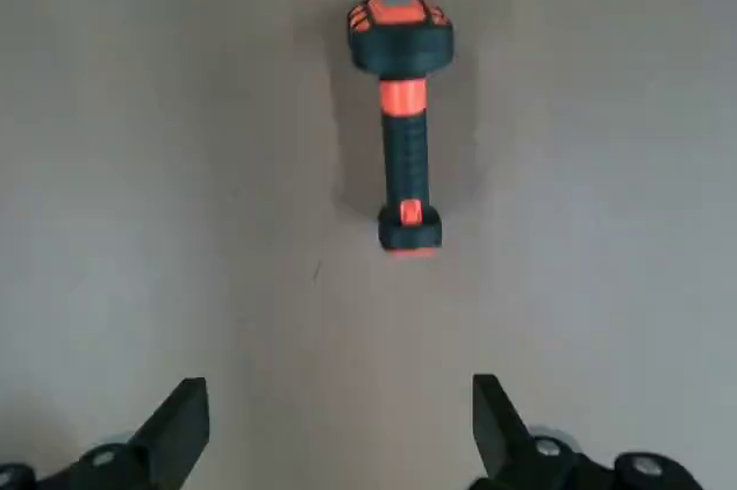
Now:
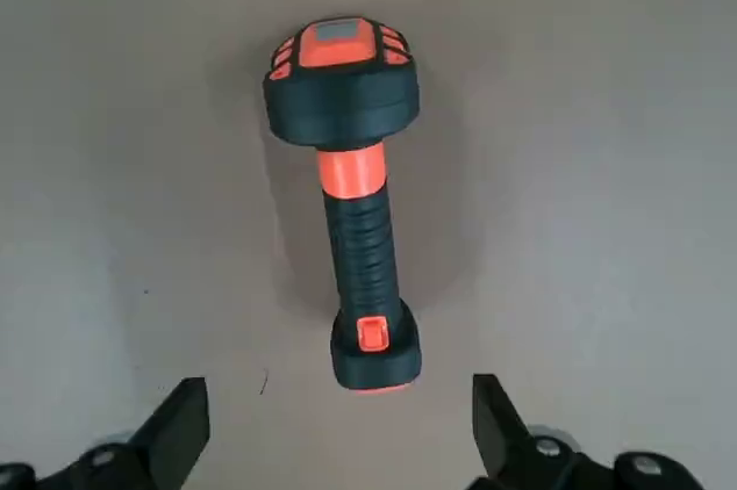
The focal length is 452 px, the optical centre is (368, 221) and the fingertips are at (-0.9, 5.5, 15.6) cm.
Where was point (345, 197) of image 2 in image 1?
[398, 115]
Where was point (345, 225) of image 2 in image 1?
[397, 135]
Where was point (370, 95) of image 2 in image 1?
[421, 44]
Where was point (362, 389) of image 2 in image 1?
[399, 250]
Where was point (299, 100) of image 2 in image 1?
[375, 44]
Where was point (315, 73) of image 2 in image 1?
[385, 28]
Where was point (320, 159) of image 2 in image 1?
[382, 87]
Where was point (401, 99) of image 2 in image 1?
[442, 47]
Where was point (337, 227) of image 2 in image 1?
[391, 136]
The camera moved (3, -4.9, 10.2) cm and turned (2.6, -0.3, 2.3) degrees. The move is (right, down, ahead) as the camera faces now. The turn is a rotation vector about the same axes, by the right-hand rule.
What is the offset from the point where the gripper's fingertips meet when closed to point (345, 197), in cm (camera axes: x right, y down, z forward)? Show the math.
In image 1: (398, 115)
Lens distortion: small
Corrected for the turn = (398, 115) rotated by (-2.6, 0.3, -2.3) degrees = (396, 135)
Disparity in y = 135 - 197 = -62 px
Pixels from centre = 135 - 221 = -86 px
Depth = (focal length * move down - pixels from centre * move ahead) / disparity = (452 * (-4.9) - (-86) * 10.2) / (-62) = (-2214.8 - (-877.2)) / (-62) = -1337.6 / (-62) = 21.6 cm
Right of the camera = (x - centre x) * depth / focal length = (345 - 368) * 21.6 / 452 = -1.1 cm
Down from the camera = (y - centre y) * depth / focal length = (197 - 221) * 21.6 / 452 = -1.1 cm
Offset = (right, down, depth) - fingertips = (-1.1, -1.1, 21.6) - (-0.9, 5.5, 15.6) = (-0.2, -6.6, 6.0) cm
Would closing now pinch that exact spot? no
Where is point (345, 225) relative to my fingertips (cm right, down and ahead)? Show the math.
In image 1: (397, 135)
Lens distortion: small
Corrected for the turn = (397, 135) rotated by (-2.6, 0.3, -2.3) degrees = (396, 155)
Disparity in y = 155 - 225 = -70 px
Pixels from centre = 155 - 221 = -66 px
Depth = (focal length * move down - pixels from centre * move ahead) / disparity = (452 * (-4.9) - (-66) * 10.2) / (-70) = (-2214.8 - (-673.2)) / (-70) = -1541.6 / (-70) = 22.0 cm
Right of the camera = (x - centre x) * depth / focal length = (345 - 368) * 22.0 / 452 = -1.1 cm
Down from the camera = (y - centre y) * depth / focal length = (225 - 221) * 22.0 / 452 = 0.2 cm
Offset = (right, down, depth) - fingertips = (-1.1, 0.2, 22.0) - (-0.9, 5.5, 15.6) = (-0.2, -5.3, 6.4) cm
Would closing now pinch that exact spot? no
